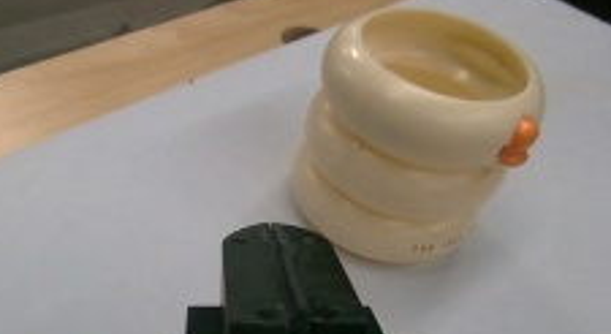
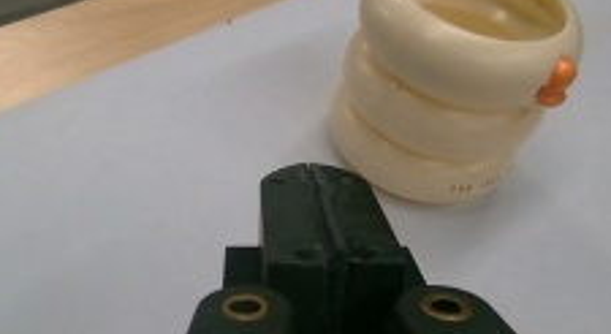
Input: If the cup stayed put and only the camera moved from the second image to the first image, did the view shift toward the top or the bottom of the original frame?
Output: The top
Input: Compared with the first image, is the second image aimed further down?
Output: Yes
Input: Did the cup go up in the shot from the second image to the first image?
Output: No
